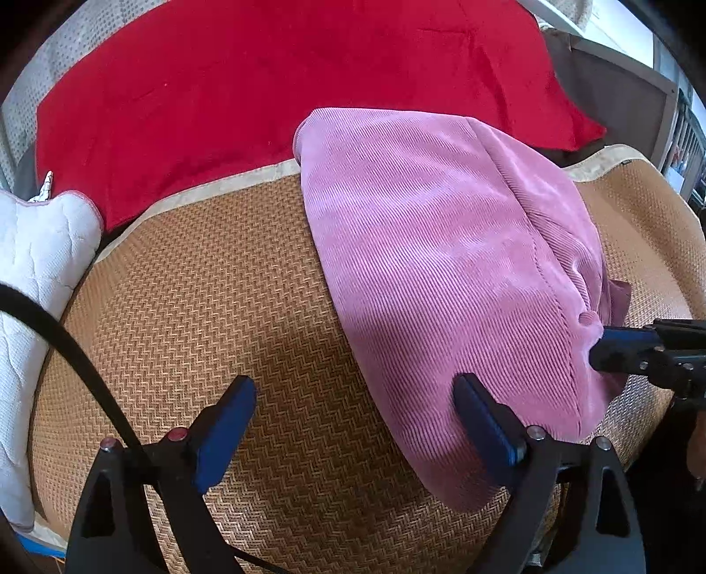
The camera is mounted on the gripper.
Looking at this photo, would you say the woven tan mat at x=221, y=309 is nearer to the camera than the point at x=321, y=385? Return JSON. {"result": false}
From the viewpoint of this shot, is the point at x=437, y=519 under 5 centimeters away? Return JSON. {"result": false}
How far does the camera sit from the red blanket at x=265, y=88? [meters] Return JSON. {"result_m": 0.349}
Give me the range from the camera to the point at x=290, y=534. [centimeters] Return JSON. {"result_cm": 11.7}
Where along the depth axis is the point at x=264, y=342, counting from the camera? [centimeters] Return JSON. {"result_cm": 19.5}
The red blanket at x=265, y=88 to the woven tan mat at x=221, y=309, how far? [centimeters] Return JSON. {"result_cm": 40.7}
